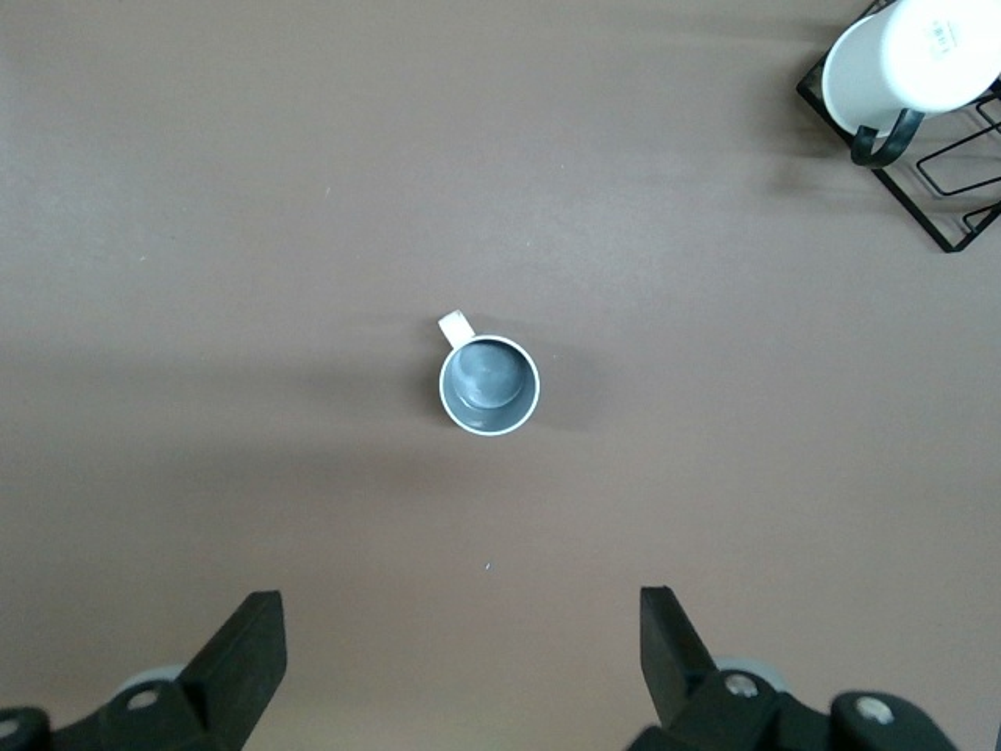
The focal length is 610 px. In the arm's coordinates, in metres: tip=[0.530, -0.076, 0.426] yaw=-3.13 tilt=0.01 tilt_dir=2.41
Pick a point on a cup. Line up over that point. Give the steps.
Cup: at (488, 384)
Going straight down, the gripper lands at: (484, 384)
Offset right in the image ≈ 0.004 m
Offset up in the image ≈ 0.001 m
Image right, in the arm's axes = (cos(yaw), sin(yaw)) = (cos(-3.13), sin(-3.13)) = (-1.000, -0.012)
Image up, in the arm's axes = (-sin(yaw), cos(yaw)) = (0.012, -1.000)
Move = offset right × image right + offset up × image up = 0.004 × (-1.000, -0.012) + 0.001 × (0.012, -1.000) = (-0.004, -0.001) m
Target = tip + move = (0.530, -0.076) + (-0.004, -0.001) = (0.526, -0.077) m
Length of the move = √((-0.004)² + (-0.001)²) = 0.004 m
Lined up before moving (within 0.02 m)? 0.004 < 0.02, so yes
